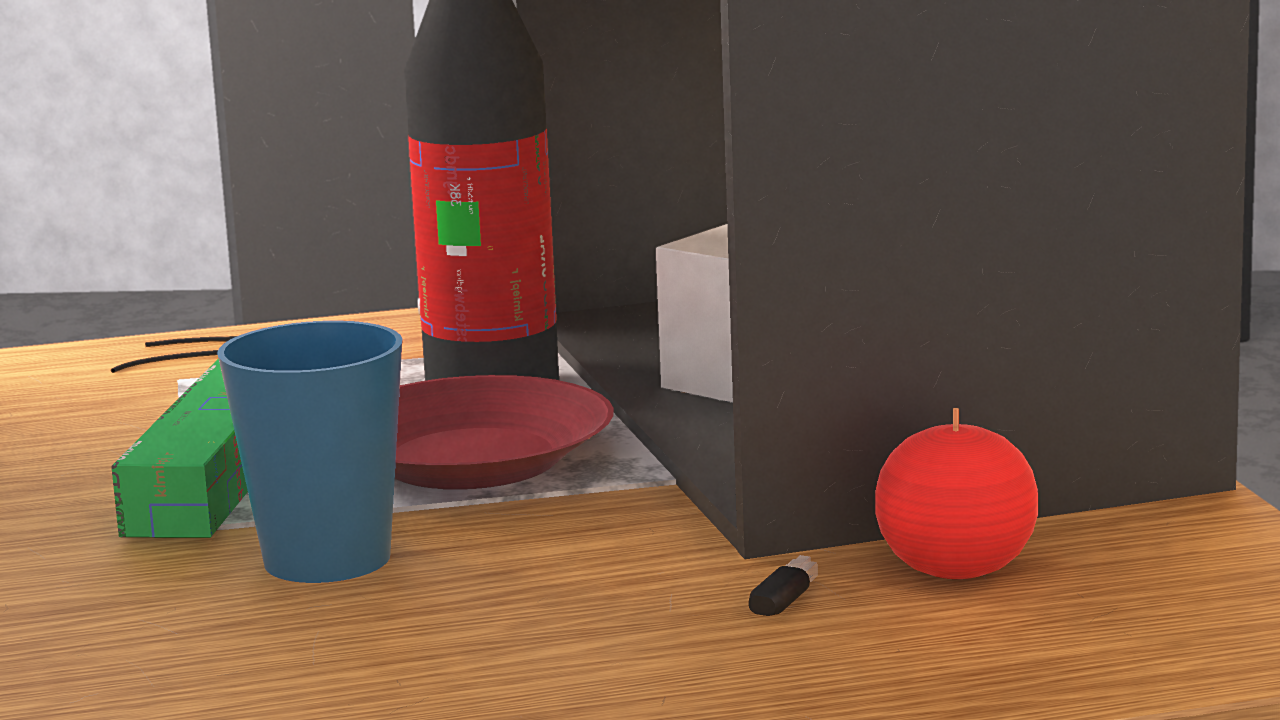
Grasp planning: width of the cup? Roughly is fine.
3 inches
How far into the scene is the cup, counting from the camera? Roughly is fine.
45 inches
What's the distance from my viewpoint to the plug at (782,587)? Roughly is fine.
44 inches
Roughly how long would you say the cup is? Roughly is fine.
5 inches
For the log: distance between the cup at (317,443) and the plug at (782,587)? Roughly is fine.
9 inches
